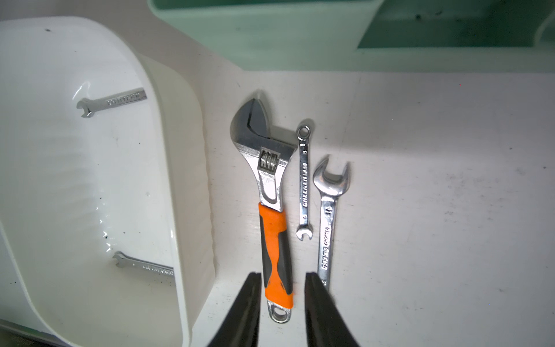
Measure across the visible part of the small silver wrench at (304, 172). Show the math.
Actual span ≈ 9.2 cm
Opposite edges: (304, 123), (304, 234)
Span in pixels = 234 - 123 = 111 px
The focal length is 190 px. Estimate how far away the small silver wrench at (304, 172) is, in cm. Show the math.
Distance = focal length * actual span / span in pixels = 190 * 9.2 / 111 = 15.7 cm
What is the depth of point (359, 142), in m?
0.152
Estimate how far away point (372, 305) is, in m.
0.185
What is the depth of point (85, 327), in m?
0.188
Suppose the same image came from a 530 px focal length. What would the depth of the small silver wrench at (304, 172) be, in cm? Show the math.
Distance = focal length * actual span / span in pixels = 530 * 9.2 / 111 = 43.9 cm
